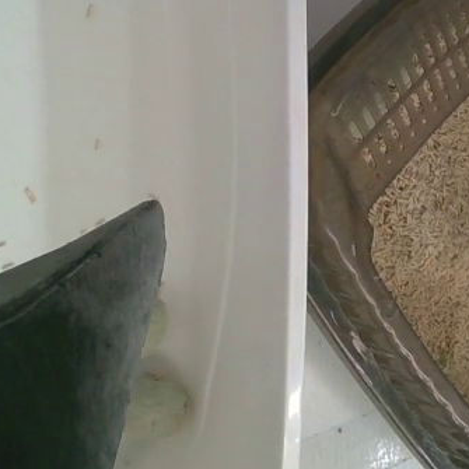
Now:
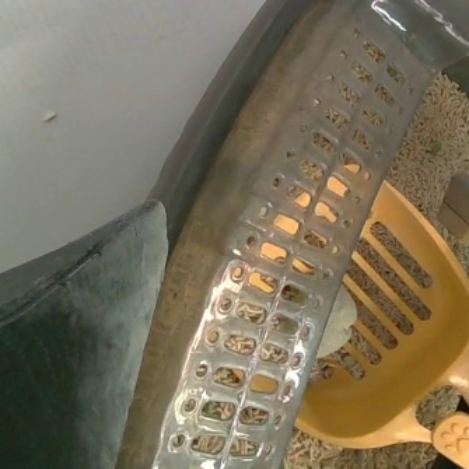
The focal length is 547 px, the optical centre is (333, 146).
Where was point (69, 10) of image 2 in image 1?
out of view
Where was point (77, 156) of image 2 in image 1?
out of view
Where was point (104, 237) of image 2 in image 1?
on the gripper
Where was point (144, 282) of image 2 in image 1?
on the gripper
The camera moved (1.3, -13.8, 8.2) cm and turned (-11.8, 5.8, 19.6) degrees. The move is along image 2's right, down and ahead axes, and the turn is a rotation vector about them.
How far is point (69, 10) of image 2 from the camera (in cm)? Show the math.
Match in image 1: out of view, so can't triangulate
Depth by eye ≈ 20.0 cm
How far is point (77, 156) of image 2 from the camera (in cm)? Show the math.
Match in image 1: out of view, so can't triangulate
Depth by eye ≈ 20.4 cm
